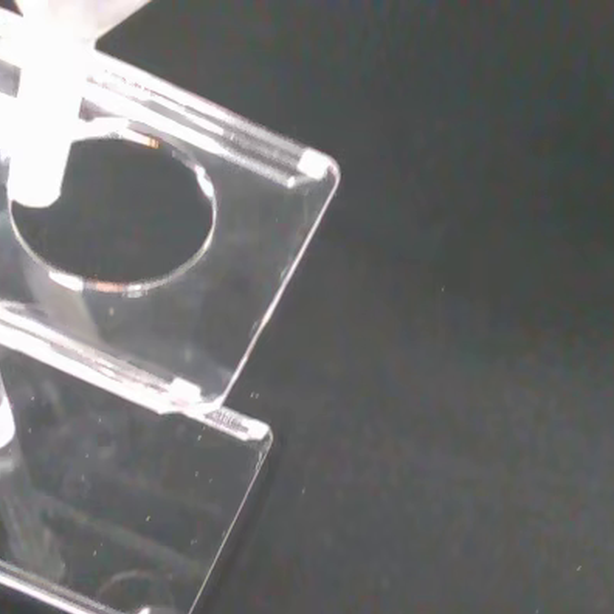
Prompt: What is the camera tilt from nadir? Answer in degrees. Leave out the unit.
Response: 34

